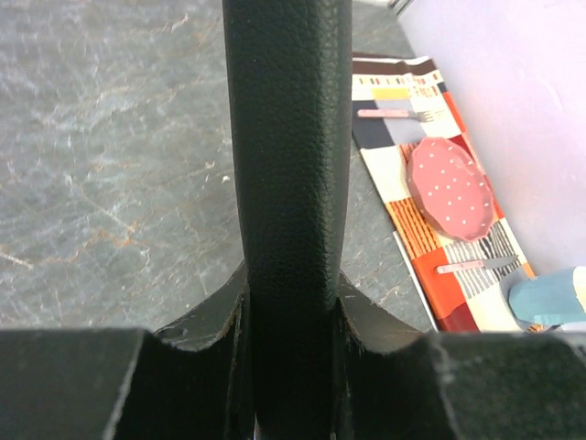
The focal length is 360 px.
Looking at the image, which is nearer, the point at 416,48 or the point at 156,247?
the point at 156,247

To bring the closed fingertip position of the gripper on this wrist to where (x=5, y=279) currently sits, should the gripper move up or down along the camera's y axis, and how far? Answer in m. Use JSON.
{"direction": "down", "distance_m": 0.030}

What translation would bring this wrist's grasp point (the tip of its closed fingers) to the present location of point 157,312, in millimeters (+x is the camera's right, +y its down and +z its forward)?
(-135, 70, 197)

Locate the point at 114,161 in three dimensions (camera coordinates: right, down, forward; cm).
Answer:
(-19.4, -6.3, 37.6)

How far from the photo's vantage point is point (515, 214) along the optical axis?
697 millimetres

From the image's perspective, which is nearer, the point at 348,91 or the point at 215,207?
the point at 348,91

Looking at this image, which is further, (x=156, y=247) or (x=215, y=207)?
(x=215, y=207)

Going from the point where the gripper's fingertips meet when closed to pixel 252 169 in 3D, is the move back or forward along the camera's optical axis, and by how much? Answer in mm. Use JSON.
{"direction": "back", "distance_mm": 63}

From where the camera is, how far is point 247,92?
0.081 m

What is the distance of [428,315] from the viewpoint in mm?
514

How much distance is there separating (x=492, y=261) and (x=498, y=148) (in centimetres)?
23.1

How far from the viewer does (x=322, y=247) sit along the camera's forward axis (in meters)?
0.091

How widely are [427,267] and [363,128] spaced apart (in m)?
0.240

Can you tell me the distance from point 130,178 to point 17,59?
16.4 cm

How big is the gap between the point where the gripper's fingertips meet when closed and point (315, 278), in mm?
55

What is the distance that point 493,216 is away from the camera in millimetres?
640

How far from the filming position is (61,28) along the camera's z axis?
0.397 meters

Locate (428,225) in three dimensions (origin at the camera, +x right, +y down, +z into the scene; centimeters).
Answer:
(20.9, 0.6, 57.6)

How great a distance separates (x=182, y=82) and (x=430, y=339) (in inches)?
18.98

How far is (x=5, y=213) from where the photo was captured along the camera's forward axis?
1.029ft

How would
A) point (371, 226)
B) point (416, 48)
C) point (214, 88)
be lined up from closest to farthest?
point (214, 88) < point (371, 226) < point (416, 48)

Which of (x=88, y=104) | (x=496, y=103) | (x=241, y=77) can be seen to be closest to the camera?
(x=241, y=77)

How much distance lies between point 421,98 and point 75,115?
1.929 feet

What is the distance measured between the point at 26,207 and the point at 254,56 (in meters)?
0.343

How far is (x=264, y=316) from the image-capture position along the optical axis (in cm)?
8.8

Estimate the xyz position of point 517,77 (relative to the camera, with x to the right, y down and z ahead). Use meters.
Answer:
(0.400, -0.262, 0.647)

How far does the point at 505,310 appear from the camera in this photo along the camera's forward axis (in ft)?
1.958
